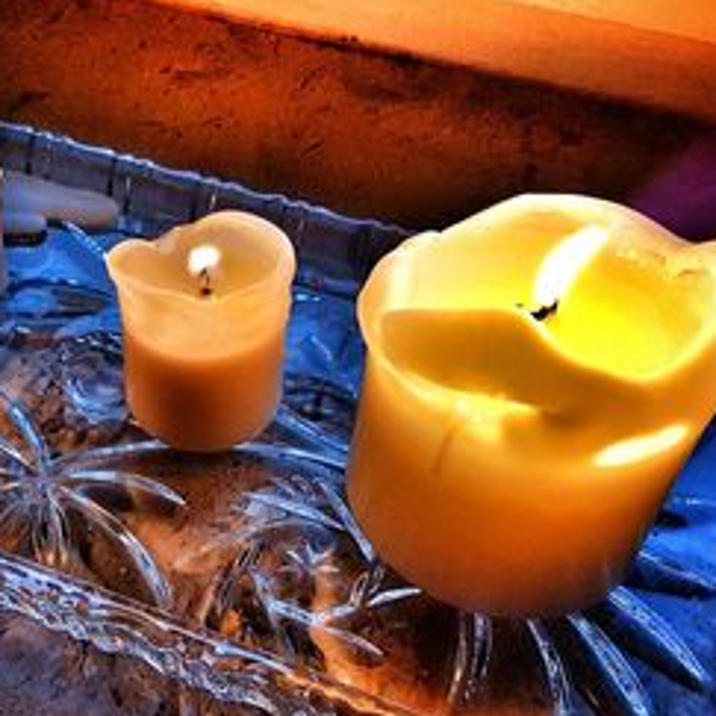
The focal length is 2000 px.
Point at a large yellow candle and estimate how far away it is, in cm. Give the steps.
Location: (534, 396)
Edges: (416, 581), (646, 219)
Span in the image = √((646 − 416)² + (581 − 219)²) = 429 px
Physical span ≈ 8.7 cm
Depth = focal length × physical span / span in the image = 2000 × 8.7 / 429 = 40.6 cm
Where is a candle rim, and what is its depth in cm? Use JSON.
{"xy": [617, 225], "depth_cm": 41.8}
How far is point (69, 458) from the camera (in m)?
0.468
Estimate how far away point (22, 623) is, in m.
0.439
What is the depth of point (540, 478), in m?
0.395
